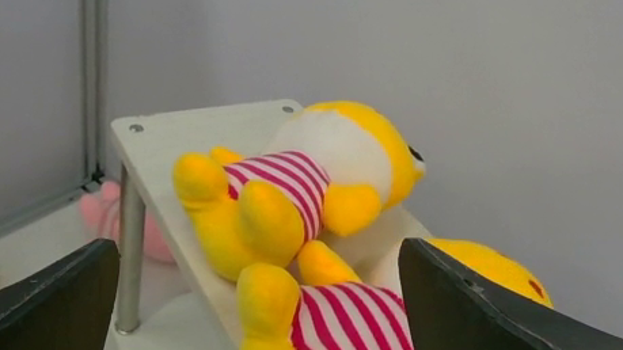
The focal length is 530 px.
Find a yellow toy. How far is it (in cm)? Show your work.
Pixel: (335, 166)
Endpoints: (195, 226), (406, 143)
Span in the image = √((406 - 195)² + (226 - 143)²) = 227 px
Actual span ≈ 15.9 cm
Depth = focal length × actual span / span in the image = 530 × 15.9 / 227 = 37.1 cm
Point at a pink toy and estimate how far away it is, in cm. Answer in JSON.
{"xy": [101, 210], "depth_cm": 78.8}
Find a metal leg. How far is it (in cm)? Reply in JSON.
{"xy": [128, 227], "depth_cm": 53.0}
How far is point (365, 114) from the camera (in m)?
0.382
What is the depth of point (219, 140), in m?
0.480
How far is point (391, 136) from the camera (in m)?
0.374
